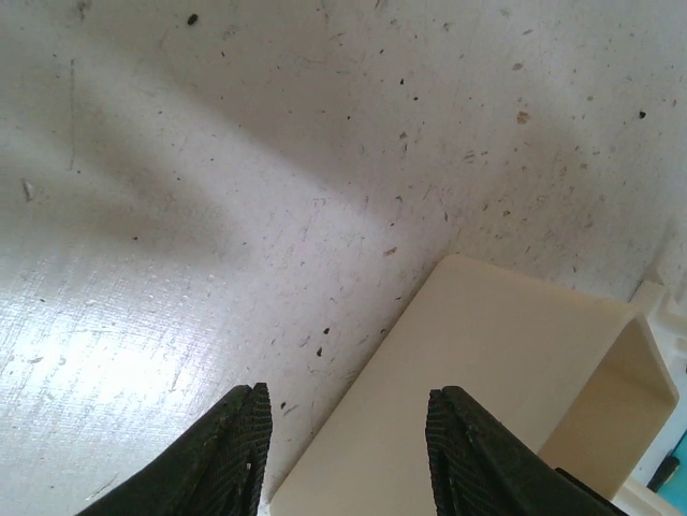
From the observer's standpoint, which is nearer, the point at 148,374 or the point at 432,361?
the point at 148,374

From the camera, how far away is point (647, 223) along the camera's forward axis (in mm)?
269

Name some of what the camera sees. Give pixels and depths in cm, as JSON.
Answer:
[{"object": "cream block", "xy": [505, 366], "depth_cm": 12.7}]

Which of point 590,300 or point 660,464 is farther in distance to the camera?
point 660,464

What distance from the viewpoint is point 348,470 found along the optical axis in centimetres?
14.8

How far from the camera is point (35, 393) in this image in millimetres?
106

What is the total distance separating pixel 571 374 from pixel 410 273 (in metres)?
0.069

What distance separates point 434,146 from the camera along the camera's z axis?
14.8 cm

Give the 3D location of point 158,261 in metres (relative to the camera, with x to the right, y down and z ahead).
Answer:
(-0.051, 0.000, 0.111)

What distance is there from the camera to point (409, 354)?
0.155 m

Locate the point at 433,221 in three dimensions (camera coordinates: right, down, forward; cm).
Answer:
(3.2, -1.6, 16.2)

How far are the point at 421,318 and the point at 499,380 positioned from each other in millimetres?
41

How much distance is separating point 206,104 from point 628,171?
23.0cm

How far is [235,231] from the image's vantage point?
120 millimetres

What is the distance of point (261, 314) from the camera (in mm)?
135

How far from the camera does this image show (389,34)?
0.404 feet

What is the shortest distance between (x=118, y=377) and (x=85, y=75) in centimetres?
7.8
